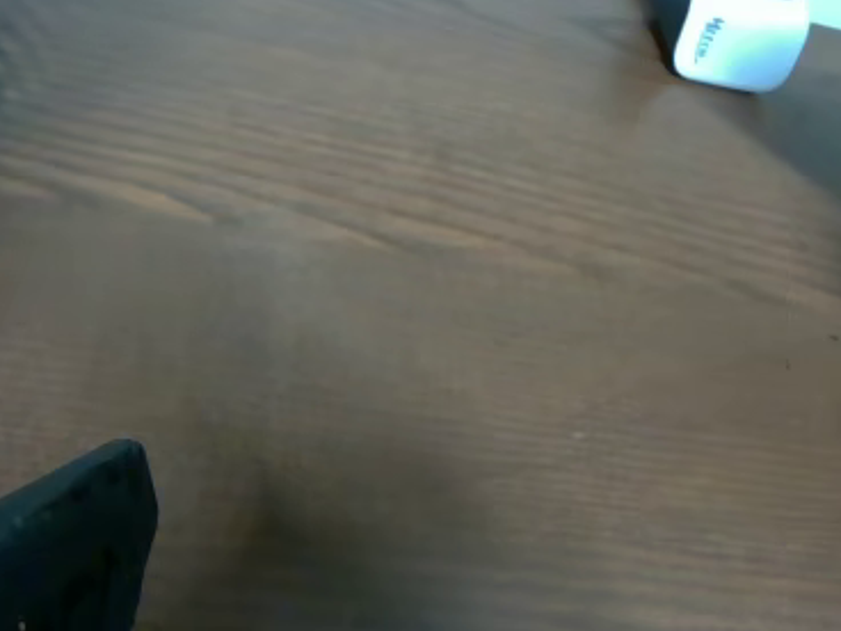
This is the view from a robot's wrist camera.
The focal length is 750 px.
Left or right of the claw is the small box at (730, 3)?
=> right
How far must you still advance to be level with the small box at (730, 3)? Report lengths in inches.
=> 16.4in
